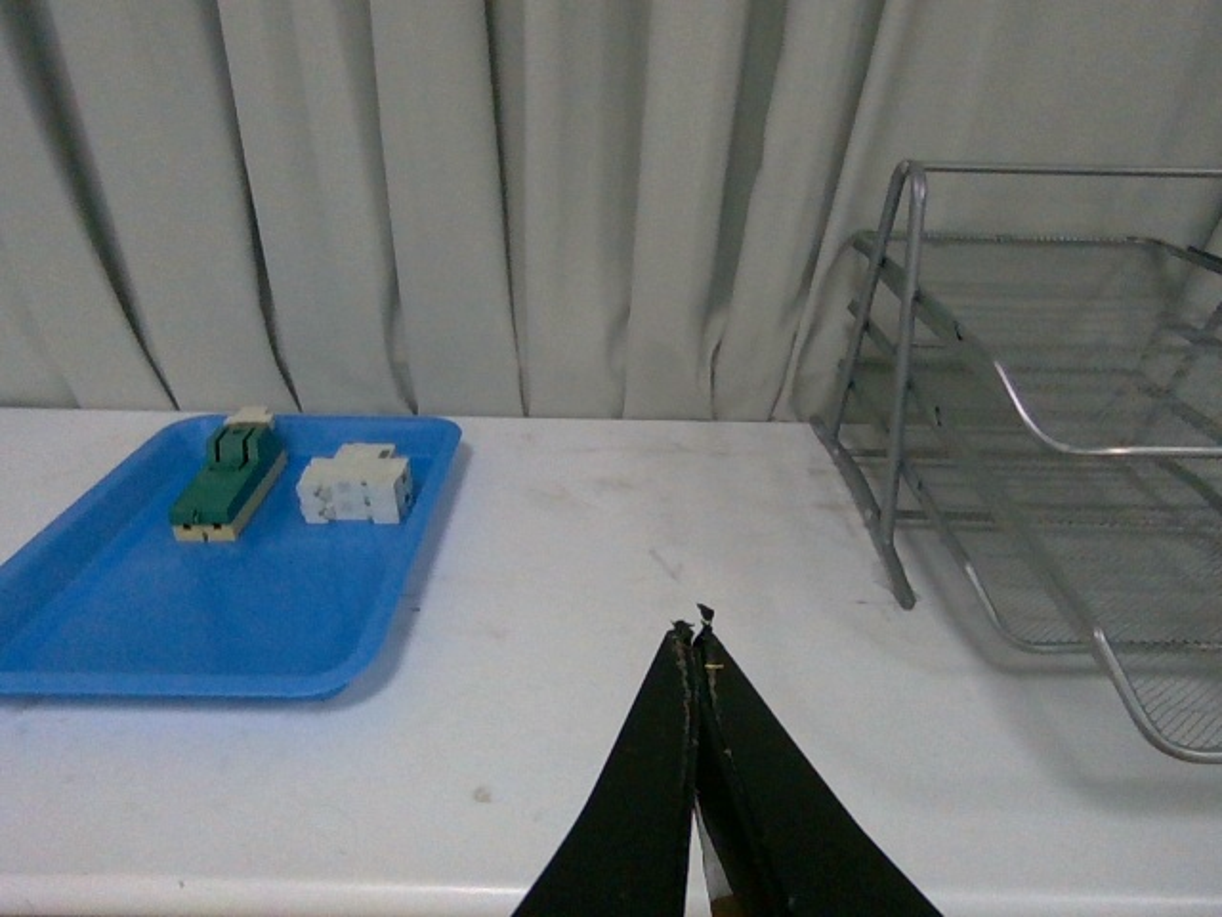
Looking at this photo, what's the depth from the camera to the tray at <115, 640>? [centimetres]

The depth is 47.1 cm.

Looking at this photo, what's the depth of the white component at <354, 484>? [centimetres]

The depth is 56.3 cm.

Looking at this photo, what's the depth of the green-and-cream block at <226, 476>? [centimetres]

The depth is 57.6 cm.

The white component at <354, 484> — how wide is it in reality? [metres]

0.083 m, roughly.

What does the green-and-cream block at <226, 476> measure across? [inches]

I'd estimate 2.0 in.

